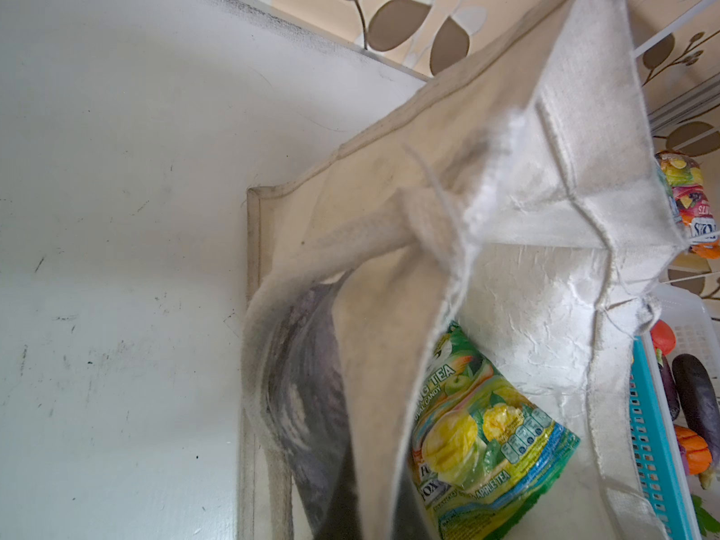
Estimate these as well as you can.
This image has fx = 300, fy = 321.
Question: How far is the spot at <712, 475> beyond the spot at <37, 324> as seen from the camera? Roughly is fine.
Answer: around 23 cm

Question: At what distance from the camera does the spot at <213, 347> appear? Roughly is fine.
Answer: around 29 cm

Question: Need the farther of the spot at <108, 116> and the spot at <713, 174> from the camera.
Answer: the spot at <713, 174>

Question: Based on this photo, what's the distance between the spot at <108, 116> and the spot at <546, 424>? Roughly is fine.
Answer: around 47 cm

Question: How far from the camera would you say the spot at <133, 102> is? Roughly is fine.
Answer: around 32 cm

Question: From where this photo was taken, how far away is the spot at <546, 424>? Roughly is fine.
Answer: around 23 cm

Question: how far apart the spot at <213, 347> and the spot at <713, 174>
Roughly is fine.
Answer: around 98 cm

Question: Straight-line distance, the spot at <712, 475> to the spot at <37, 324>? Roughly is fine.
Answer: around 92 cm

